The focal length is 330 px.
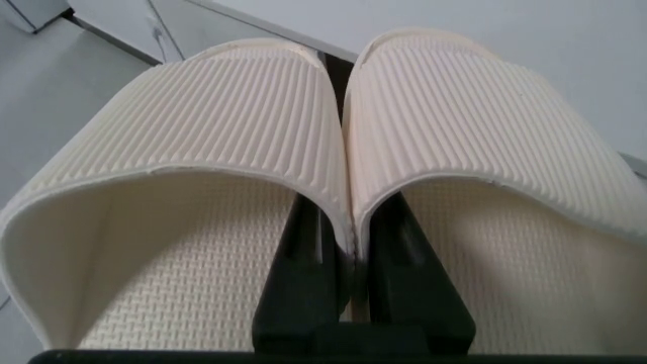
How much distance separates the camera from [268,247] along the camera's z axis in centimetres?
12.6

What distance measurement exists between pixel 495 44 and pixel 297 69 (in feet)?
0.69

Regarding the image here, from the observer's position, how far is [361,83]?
0.14 meters

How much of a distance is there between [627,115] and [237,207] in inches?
10.42

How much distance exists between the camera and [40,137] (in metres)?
1.55

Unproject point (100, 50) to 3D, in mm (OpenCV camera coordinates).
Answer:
(-1170, -685, 1775)

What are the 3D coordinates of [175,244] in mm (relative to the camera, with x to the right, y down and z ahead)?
(-55, 25, 126)

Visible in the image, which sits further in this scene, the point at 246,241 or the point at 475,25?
the point at 475,25

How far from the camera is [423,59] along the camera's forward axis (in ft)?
0.46

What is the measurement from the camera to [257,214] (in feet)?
0.44

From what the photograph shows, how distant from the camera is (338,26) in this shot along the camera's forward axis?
12.09 inches

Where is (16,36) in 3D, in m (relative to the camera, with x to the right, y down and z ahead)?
(-1.695, -0.790, 1.873)

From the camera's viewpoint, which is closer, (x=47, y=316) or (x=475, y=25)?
(x=47, y=316)

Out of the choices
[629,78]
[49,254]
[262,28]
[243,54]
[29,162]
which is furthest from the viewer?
[29,162]

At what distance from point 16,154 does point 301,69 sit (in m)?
1.95

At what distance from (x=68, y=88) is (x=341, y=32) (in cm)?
190.6

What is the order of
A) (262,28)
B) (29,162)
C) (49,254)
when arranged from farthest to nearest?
(29,162) → (262,28) → (49,254)

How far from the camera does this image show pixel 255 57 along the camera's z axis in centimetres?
15.4

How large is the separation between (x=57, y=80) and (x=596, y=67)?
217.3 centimetres

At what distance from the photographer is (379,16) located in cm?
30.3

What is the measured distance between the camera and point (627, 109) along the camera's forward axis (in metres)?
0.23

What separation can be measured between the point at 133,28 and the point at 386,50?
1655mm

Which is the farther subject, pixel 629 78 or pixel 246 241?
pixel 629 78
